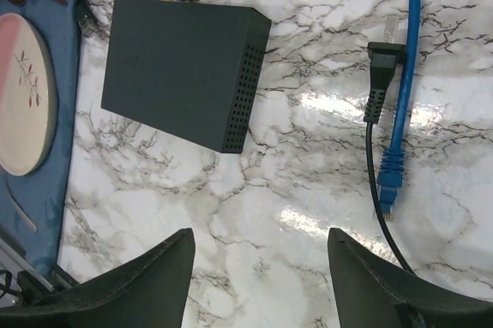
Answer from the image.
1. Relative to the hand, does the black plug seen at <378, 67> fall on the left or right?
Right.
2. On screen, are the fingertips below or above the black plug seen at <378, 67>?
Below.
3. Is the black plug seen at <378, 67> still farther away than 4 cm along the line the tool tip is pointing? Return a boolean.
True
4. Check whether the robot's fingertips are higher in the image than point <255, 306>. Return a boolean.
True.
